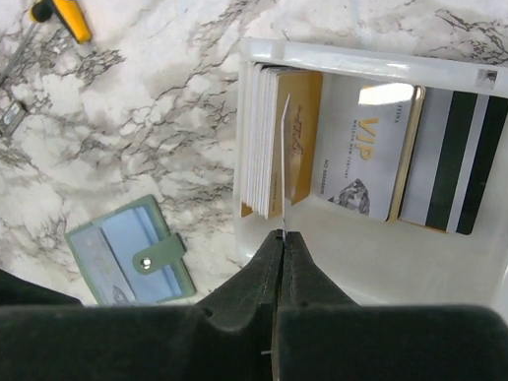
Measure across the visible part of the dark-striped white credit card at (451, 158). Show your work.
Actual size ≈ 4.4 cm
Edges: (414, 150), (490, 168)
Size in the image = √((490 - 414)² + (168 - 150)²) = 78 px
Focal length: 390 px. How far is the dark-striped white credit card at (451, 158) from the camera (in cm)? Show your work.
Distance = focal length × actual size / size in the image = 390 × 4.4 / 78 = 22.0 cm
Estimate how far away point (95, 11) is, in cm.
32.7
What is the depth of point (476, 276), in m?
0.239
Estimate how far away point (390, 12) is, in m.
0.223
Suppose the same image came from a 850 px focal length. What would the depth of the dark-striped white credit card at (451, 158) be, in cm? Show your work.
Distance = focal length × actual size / size in the image = 850 × 4.4 / 78 = 47.9 cm
